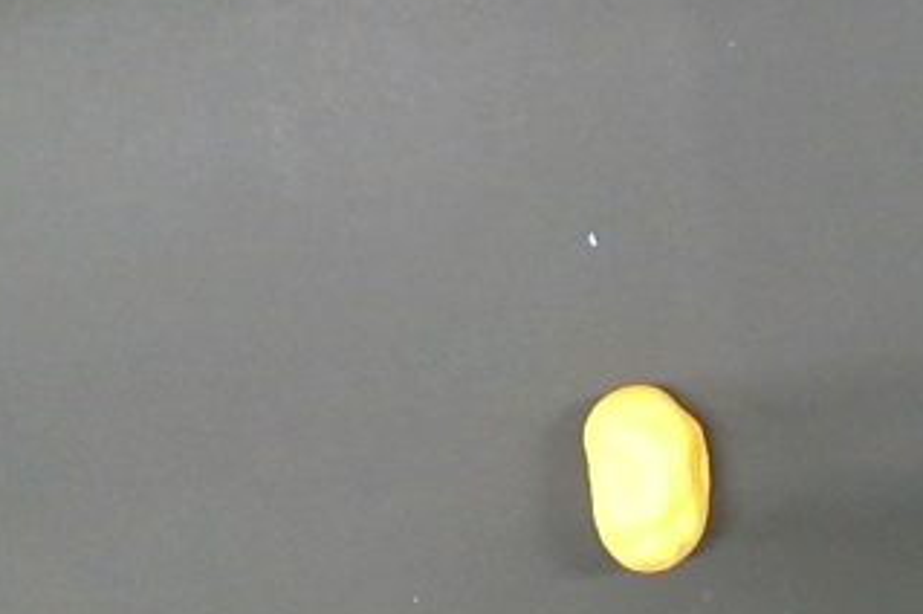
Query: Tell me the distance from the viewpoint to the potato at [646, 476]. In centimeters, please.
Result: ~55 cm
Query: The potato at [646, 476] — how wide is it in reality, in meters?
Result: ~0.06 m
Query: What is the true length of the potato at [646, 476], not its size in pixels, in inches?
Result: ~4 in
